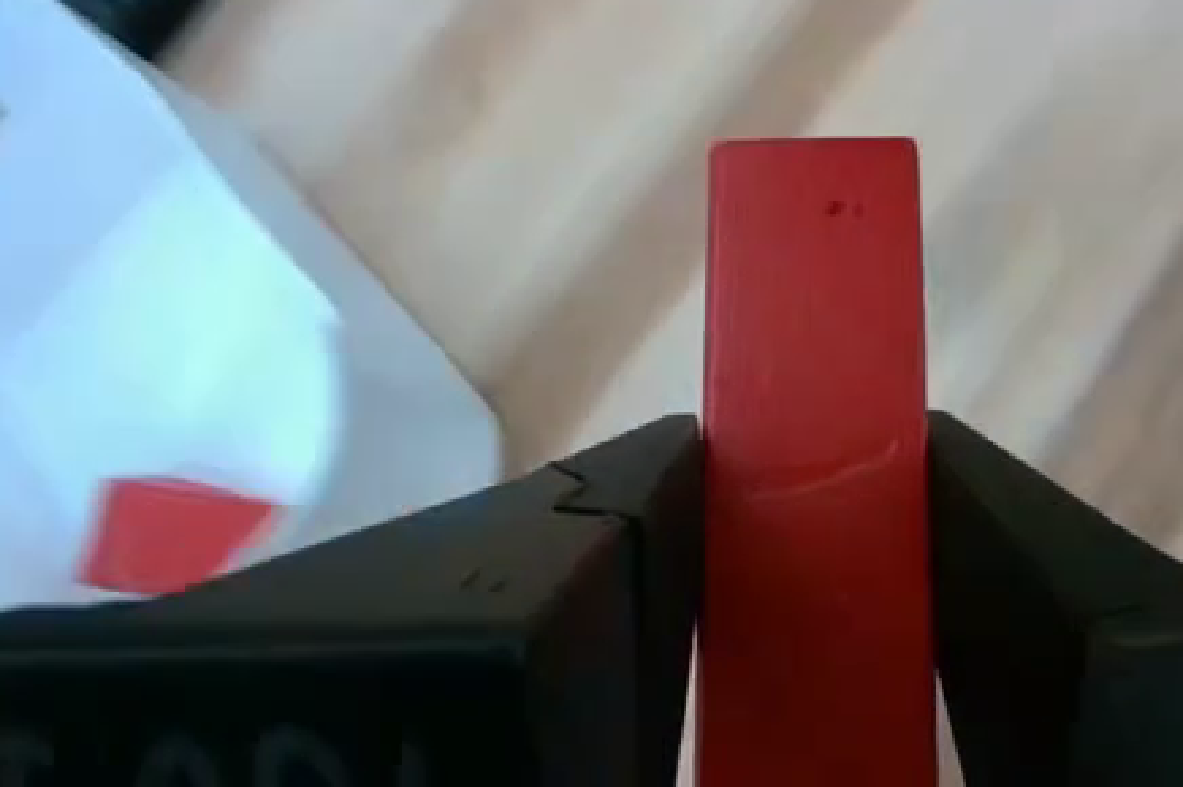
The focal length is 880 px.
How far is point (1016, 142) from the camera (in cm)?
22.9
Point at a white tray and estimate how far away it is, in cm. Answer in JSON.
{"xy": [82, 299], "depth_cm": 30.1}
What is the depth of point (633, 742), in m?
0.073
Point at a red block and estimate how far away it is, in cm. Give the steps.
Location: (812, 421)
Edges: (706, 462), (926, 462)
Size in pixels = 926 - 706 = 220 px
True size ~ 2.4 cm
Distance = focal length * true size / size in pixels = 880 * 2.4 / 220 = 9.6 cm
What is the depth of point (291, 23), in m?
0.313
